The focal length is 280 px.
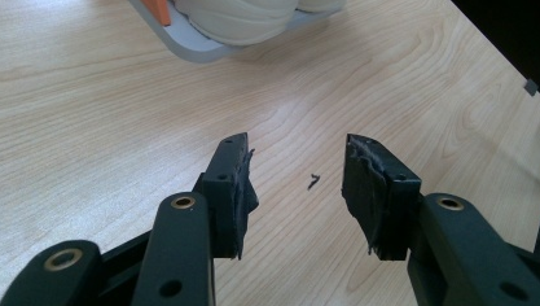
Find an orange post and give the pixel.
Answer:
(158,7)

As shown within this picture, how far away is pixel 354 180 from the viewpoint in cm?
9.7

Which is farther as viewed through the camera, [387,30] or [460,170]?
[387,30]

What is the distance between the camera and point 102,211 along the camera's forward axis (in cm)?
14.7

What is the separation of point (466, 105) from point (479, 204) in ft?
0.468

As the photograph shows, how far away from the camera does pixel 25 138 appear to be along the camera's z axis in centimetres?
14.7

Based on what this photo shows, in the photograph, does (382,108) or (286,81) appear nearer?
(286,81)

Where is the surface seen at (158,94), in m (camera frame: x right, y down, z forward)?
(-0.076, -0.040, 0.191)

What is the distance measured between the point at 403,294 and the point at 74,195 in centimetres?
21.8

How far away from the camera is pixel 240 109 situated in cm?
21.2

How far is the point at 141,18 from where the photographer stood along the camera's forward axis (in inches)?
8.37

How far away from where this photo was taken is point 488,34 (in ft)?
1.691

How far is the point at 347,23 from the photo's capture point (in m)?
0.328

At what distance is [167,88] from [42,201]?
9.9 centimetres

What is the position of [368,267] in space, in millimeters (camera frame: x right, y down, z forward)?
(69, 80, 196)

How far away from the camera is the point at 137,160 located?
166 millimetres

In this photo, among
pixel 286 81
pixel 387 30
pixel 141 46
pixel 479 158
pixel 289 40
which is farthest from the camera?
pixel 387 30

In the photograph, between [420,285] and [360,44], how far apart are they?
0.995 feet
